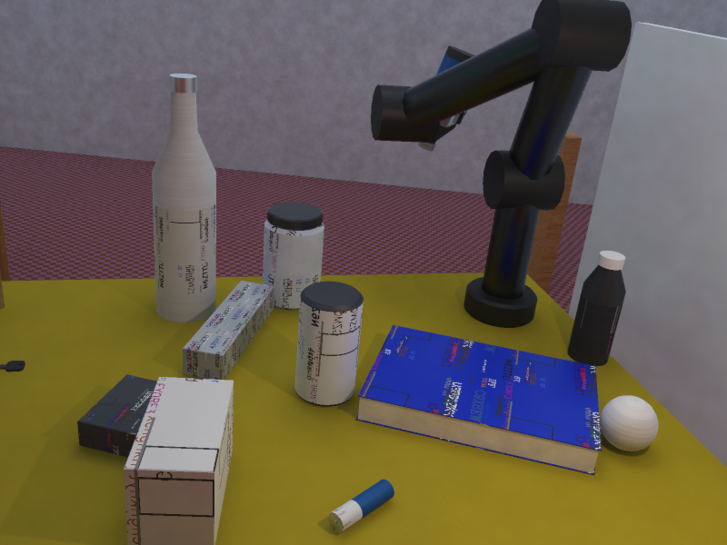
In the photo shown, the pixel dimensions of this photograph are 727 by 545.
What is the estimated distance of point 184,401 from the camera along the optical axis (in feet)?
2.044

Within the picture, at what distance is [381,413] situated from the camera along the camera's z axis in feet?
2.446

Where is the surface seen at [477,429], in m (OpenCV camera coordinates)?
(0.115, 0.158, 0.723)

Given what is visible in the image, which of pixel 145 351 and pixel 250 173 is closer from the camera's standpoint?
pixel 145 351

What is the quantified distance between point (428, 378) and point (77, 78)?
3.816 metres

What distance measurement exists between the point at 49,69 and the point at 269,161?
4.285 feet

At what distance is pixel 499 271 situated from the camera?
38.03 inches

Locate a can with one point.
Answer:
[328, 342]

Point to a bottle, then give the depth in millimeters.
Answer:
[598,311], 873 millimeters

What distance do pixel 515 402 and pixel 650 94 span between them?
52.3cm

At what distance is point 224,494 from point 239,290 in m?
0.347

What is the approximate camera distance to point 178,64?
3.946 meters

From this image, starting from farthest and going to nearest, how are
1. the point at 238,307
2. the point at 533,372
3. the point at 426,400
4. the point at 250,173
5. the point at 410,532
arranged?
the point at 250,173 > the point at 238,307 > the point at 533,372 > the point at 426,400 > the point at 410,532

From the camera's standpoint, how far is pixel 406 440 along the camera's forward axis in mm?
730

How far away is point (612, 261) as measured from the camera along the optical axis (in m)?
0.856

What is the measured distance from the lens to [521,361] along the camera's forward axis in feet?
2.743

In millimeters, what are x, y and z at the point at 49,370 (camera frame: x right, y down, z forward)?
(-345, 107, 789)

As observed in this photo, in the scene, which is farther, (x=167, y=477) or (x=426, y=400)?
(x=426, y=400)

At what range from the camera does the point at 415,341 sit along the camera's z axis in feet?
2.818
